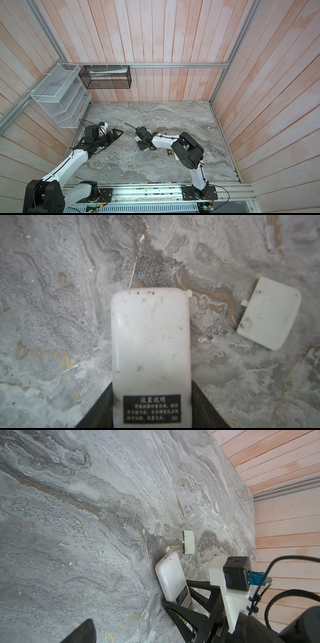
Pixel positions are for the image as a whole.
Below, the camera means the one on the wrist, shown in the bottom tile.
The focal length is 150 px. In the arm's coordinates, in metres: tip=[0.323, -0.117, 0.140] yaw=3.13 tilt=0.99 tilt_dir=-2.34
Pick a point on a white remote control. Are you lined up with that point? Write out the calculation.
White remote control: pixel (171, 579)
Where the gripper would land if lowered straight down: (90, 600)
Offset right in the image ≈ 0.118 m
Offset up in the image ≈ 0.018 m
Image right, in the arm's axes = (cos(yaw), sin(yaw)) = (cos(3.13), sin(3.13)) = (-1.000, 0.012)
Image up, in the arm's axes = (-sin(yaw), cos(yaw)) = (-0.012, -1.000)
Move = offset right * image right + offset up * image up = 0.118 * (-1.000, 0.012) + 0.018 * (-0.012, -1.000) = (-0.118, -0.017) m
Goal = tip + move = (0.323, -0.117) + (-0.118, -0.017) = (0.205, -0.134) m
Length of the move = sqrt((-0.118)^2 + (-0.017)^2) = 0.119 m
Lined up (within 0.02 m)? 0.119 >= 0.02, so no
